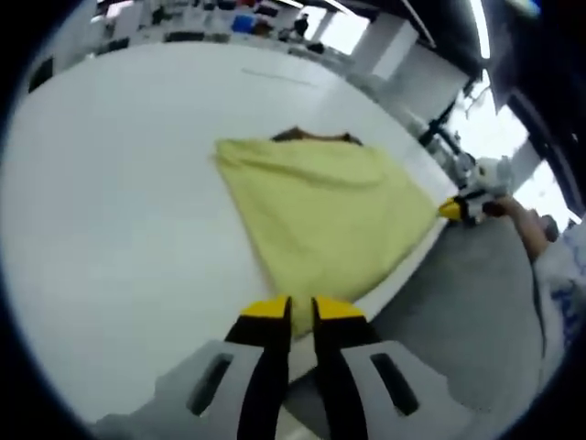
distance from camera to the yellow garment at 320,215: 192 mm
camera range to pixel 438,217: 348 mm
pixel 380,153 range from camera: 371 mm
